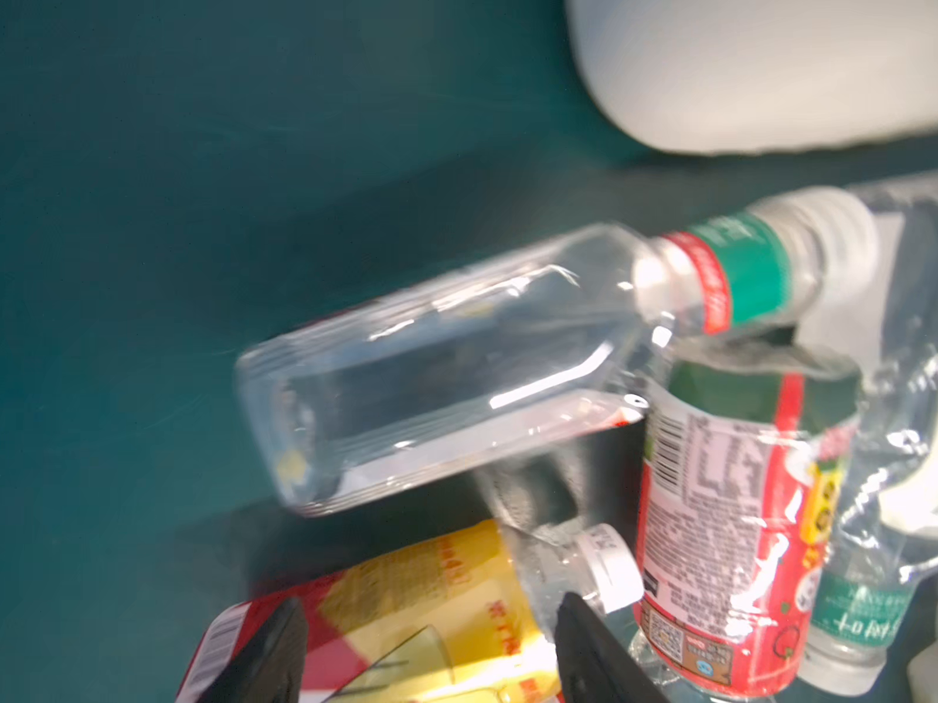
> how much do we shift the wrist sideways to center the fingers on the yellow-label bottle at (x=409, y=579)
0.7 cm left.
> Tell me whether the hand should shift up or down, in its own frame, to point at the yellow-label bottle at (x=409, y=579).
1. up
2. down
2.
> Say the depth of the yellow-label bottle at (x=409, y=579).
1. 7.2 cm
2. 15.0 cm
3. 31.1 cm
2.
